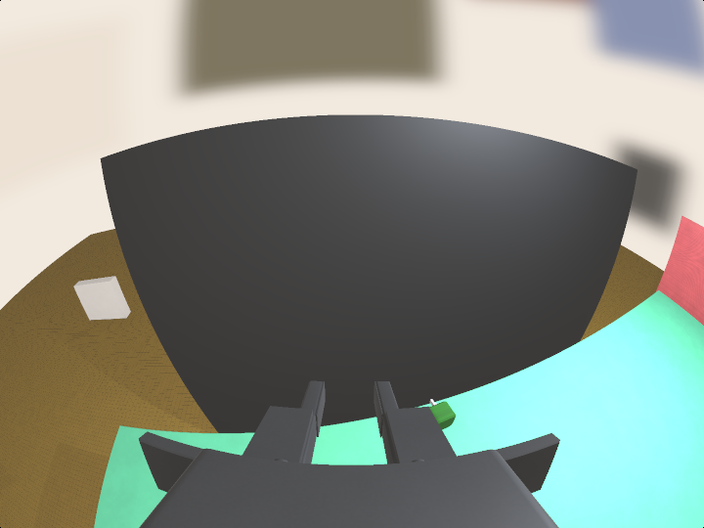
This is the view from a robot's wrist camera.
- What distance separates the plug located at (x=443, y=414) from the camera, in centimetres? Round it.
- around 40 cm
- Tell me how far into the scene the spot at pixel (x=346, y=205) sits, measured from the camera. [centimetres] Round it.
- around 59 cm
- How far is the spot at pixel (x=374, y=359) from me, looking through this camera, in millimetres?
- around 826 mm
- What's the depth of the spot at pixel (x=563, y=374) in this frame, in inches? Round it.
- around 18 in
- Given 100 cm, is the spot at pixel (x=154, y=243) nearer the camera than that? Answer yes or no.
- yes
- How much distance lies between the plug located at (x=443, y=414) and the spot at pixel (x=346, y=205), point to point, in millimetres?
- around 458 mm
